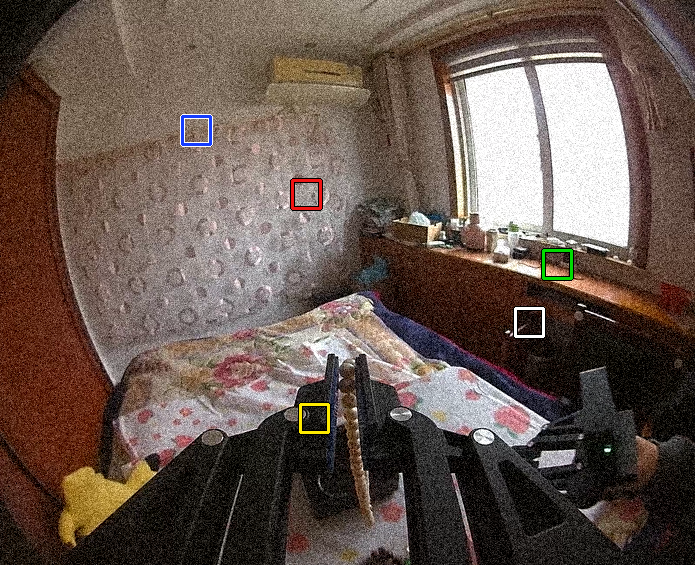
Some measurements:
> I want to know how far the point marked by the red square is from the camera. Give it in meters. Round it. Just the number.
2.0
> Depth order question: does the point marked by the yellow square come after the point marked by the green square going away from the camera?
No.
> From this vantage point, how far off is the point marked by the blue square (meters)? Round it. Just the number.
1.5
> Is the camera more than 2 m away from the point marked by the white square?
No.
